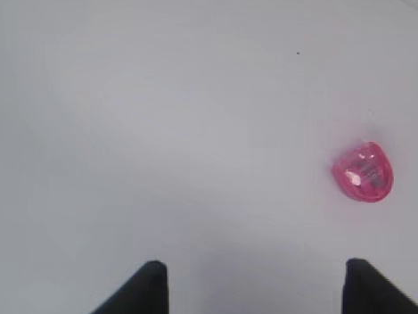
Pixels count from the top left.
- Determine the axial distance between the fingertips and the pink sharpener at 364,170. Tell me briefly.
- Estimated 19.2 cm.
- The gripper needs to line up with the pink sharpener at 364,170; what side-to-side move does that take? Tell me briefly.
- 8.0 cm to the right, more or less.
